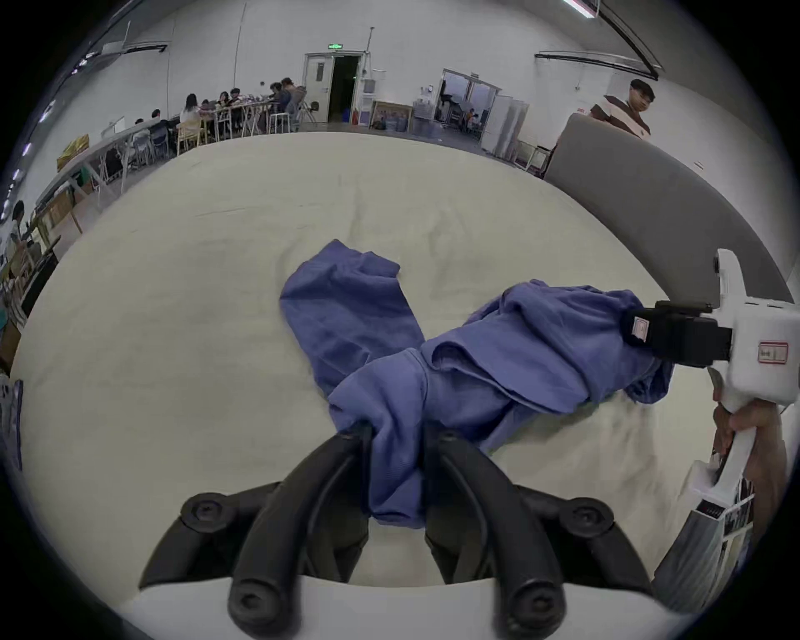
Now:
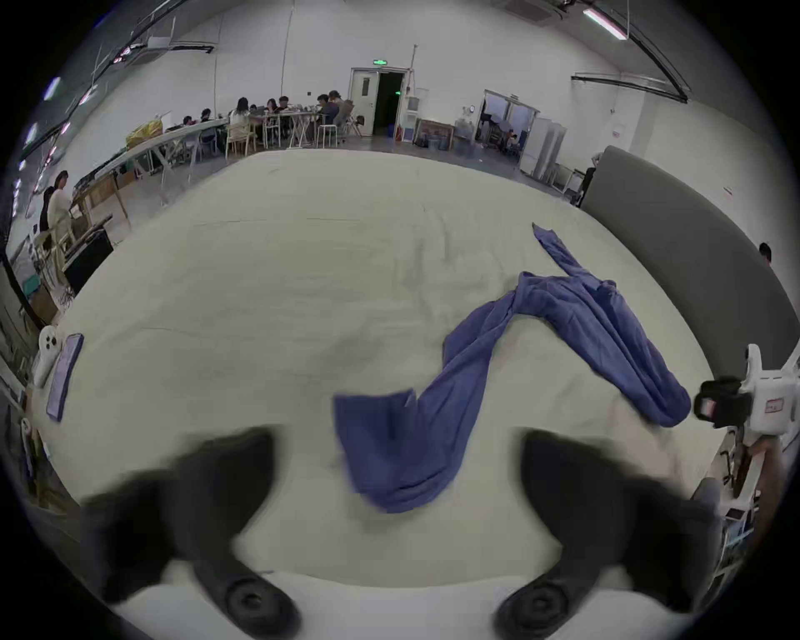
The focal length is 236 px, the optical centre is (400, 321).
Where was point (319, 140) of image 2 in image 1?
[271, 130]
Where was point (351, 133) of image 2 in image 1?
[305, 119]
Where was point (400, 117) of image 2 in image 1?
[356, 100]
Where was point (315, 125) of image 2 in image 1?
[267, 114]
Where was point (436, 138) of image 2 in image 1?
[393, 120]
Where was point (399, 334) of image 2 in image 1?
[247, 371]
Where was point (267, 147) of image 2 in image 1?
[219, 142]
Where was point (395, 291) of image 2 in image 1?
[258, 301]
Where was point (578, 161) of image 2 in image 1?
[542, 138]
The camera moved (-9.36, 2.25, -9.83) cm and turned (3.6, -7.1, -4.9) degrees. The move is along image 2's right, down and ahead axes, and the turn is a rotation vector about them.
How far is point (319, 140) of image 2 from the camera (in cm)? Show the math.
Match in image 1: (271, 130)
Lens distortion: too large to triangulate
Depth ≈ 364.4 cm
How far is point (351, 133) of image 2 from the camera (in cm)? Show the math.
Match in image 1: (305, 119)
Lens distortion: too large to triangulate
Depth ≈ 493.7 cm
